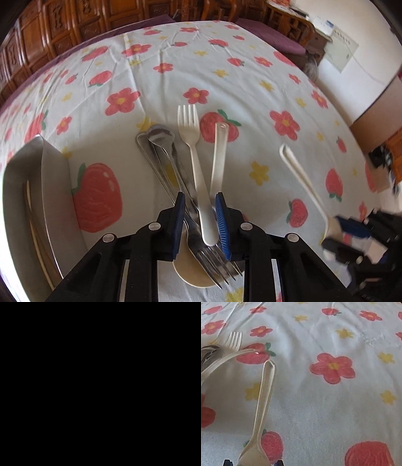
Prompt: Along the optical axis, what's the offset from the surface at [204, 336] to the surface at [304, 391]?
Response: -4.0 in.

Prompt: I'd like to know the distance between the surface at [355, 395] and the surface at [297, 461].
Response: 3.8 in.

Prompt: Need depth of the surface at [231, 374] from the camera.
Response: 9.0 in.

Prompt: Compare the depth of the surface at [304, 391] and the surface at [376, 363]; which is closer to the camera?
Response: The surface at [304, 391].

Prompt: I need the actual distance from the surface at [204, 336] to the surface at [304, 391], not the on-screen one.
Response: 8.9 in.

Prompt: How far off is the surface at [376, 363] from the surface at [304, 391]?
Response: 4.4 in.

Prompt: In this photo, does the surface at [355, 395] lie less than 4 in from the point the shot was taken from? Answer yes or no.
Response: No.

